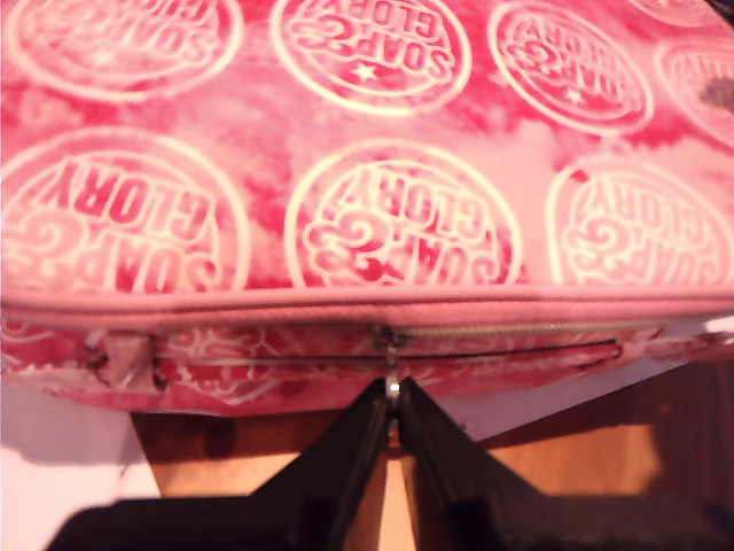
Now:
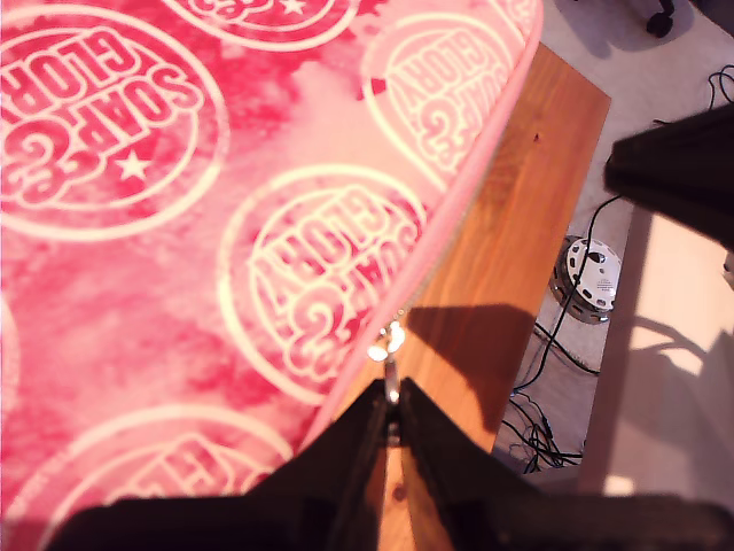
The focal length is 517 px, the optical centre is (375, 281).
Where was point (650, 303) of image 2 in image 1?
out of view
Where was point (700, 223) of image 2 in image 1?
out of view
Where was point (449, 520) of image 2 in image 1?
on the gripper
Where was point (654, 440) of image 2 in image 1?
out of view
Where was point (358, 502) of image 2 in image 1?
on the gripper
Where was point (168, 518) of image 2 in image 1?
on the gripper
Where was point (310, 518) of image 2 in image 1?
on the gripper
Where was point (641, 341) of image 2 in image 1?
out of view
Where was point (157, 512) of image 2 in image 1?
on the gripper
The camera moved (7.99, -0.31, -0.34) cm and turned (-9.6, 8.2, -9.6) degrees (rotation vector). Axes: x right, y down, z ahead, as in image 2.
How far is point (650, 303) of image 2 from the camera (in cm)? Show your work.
In image 1: out of view, so can't triangulate
Depth by eye ≈ 30.0 cm
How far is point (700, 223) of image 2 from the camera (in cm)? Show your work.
In image 1: out of view, so can't triangulate
Depth by eye ≈ 15.4 cm
